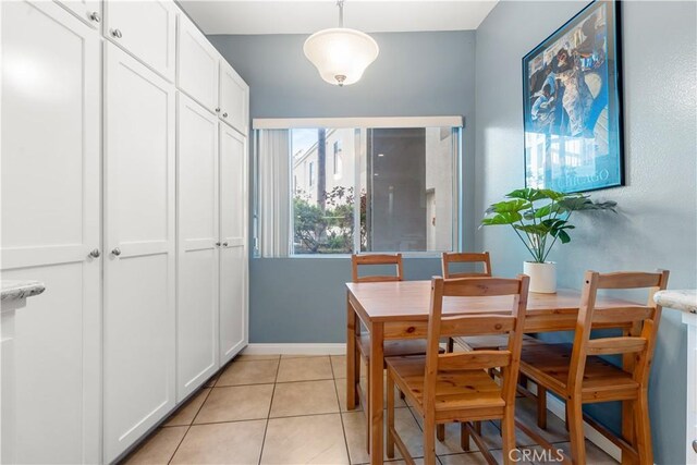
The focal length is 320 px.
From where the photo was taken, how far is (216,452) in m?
1.68

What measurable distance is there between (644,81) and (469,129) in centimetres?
161

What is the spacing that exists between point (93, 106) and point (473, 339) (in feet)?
7.67

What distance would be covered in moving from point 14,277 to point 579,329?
2.04 meters

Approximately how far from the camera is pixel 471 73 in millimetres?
3049

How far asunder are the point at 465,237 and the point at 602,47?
1.74 metres

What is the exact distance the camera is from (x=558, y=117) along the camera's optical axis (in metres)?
1.98

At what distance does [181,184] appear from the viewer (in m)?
1.95

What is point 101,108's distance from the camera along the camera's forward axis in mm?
1386

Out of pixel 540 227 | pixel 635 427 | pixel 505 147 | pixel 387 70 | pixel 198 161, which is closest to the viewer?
pixel 635 427

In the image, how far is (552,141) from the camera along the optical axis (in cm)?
203

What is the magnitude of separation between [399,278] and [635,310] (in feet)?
4.10

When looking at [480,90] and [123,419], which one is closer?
[123,419]

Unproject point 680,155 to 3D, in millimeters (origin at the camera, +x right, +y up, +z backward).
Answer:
(1375, 321, -1346)

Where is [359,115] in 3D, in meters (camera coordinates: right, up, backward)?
(0.11, 1.09, -3.02)

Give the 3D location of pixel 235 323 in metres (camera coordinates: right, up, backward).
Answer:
(-0.95, -0.77, -2.72)

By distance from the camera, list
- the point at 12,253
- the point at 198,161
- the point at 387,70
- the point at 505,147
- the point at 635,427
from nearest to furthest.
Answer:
1. the point at 12,253
2. the point at 635,427
3. the point at 198,161
4. the point at 505,147
5. the point at 387,70

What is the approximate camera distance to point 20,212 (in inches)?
42.7

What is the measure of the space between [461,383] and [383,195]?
201 centimetres

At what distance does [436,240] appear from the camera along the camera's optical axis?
3145mm

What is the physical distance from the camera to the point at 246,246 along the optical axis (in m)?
2.91

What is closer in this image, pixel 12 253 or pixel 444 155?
pixel 12 253

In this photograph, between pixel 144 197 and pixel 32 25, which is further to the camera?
pixel 144 197
